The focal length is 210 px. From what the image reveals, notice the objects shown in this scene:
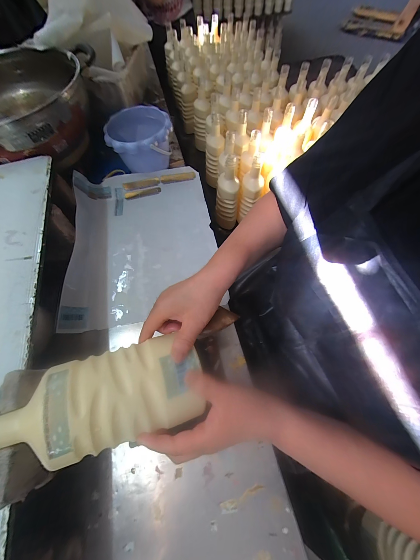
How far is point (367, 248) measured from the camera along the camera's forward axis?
0.657 feet

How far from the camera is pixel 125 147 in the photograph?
0.453 meters

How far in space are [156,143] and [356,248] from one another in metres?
0.451

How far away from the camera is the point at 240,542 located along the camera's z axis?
10.87 inches

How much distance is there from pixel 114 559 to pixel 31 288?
1.256 feet

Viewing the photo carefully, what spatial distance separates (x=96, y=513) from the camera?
29.8 centimetres

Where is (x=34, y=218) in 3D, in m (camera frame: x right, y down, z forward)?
(-0.294, -0.104, 0.353)

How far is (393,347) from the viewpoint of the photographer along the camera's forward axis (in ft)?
0.616

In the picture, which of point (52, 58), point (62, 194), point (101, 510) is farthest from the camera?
point (52, 58)

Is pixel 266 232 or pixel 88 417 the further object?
pixel 266 232

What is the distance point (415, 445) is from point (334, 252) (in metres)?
0.194

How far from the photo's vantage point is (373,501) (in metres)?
0.224

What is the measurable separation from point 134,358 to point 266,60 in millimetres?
1436

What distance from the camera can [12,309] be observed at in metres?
0.291

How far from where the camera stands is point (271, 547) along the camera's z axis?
27.3cm

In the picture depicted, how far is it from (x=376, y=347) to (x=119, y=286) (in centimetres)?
42.0

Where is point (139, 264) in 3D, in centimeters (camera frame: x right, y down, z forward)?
(-15.0, -3.4, 44.8)

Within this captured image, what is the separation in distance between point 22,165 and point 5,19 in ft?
2.460

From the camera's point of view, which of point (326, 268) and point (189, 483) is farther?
point (189, 483)

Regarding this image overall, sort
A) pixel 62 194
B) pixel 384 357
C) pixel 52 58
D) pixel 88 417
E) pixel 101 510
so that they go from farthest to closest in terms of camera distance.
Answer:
pixel 52 58 → pixel 62 194 → pixel 101 510 → pixel 88 417 → pixel 384 357

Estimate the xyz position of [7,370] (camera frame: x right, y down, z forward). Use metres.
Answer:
(-0.252, 0.112, 0.261)

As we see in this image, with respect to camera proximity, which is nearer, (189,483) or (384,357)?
(384,357)

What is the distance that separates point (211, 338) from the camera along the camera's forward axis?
38.4 cm
